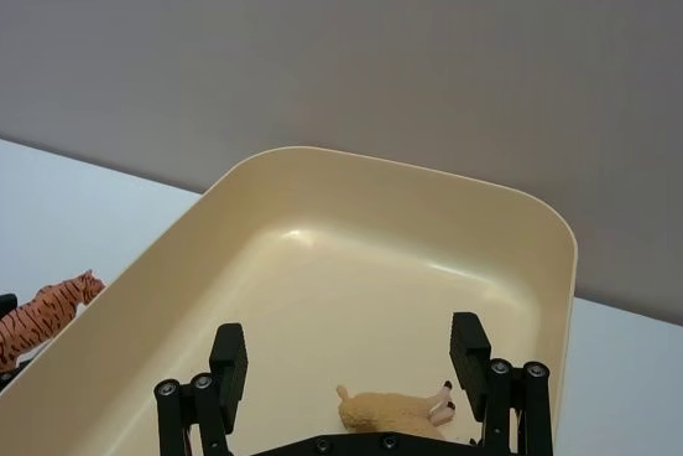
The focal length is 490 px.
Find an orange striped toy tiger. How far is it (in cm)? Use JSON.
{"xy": [36, 321], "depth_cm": 32.2}
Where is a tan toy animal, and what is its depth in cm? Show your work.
Position in the image: (369, 412)
Opposite edges: (339, 414), (454, 410)
Span in the image = sqrt((454 - 339)^2 + (414 - 410)^2) = 115 px
True span ≈ 7.0 cm
Depth = focal length * true span / span in the image = 490 * 7.0 / 115 = 29.8 cm
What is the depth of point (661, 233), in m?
0.294
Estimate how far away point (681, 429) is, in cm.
27.9
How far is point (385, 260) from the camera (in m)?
0.387
